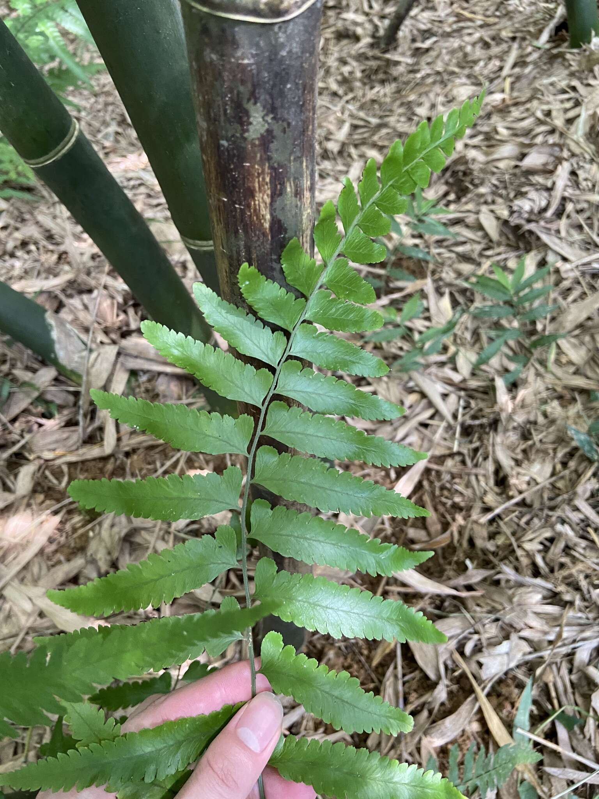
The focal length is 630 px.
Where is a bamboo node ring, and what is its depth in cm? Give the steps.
Location: (56, 150)
Endpoints: (32, 169), (78, 130)
Size in the image = sqrt((78 - 32)**2 + (169 - 130)**2) = 60 px
Physical size ~ 6.2 cm
Depth = focal length * physical size / size in the image = 630 * 6.2 / 60 = 65.1 cm
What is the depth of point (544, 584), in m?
0.846
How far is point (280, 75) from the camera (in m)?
0.387
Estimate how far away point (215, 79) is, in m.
0.388
